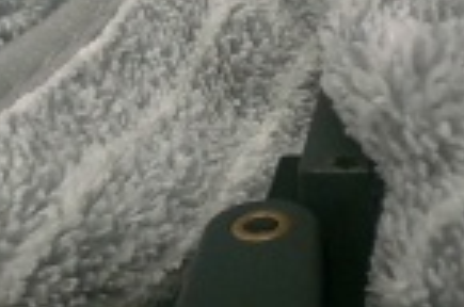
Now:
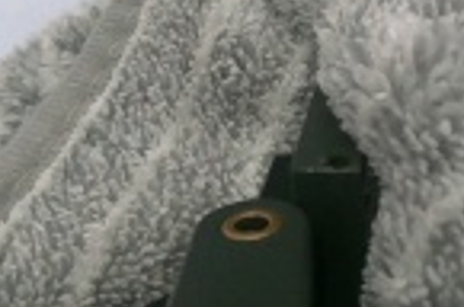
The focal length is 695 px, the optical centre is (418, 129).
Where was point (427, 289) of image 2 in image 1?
moved
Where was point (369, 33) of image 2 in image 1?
moved
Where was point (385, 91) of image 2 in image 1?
moved
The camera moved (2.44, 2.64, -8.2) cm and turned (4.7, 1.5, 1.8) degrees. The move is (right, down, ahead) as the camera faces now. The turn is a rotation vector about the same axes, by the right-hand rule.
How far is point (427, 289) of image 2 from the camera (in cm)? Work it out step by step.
Same point in image 1: it moved, so can't triangulate
Estimated depth ≈ 7.2 cm
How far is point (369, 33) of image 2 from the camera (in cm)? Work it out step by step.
Same point in image 1: it moved, so can't triangulate
Estimated depth ≈ 8.5 cm
